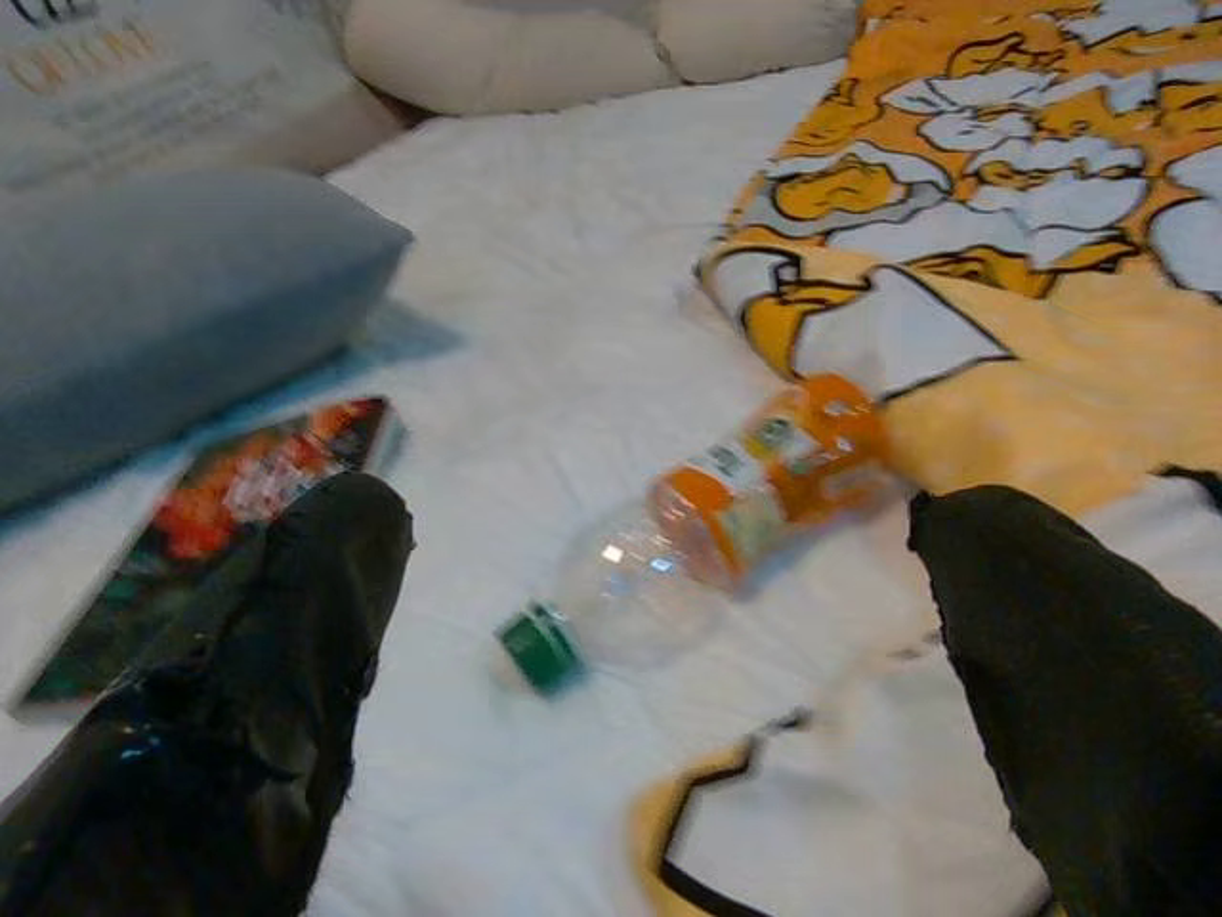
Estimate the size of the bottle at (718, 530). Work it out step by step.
Real size ≈ 17.1 cm
Endpoints: (522, 671), (877, 416)
Size in the image = √((877 - 522)² + (671 - 416)²) = 437 px
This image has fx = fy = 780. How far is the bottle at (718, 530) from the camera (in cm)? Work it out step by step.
Distance = focal length × real size / size in the image = 780 × 17.1 / 437 = 30.5 cm
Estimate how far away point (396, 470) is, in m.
0.44
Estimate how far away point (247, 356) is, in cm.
49.7
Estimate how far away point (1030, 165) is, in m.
0.57
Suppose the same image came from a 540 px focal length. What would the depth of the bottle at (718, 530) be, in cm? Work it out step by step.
Distance = focal length × real size / size in the image = 540 × 17.1 / 437 = 21.1 cm
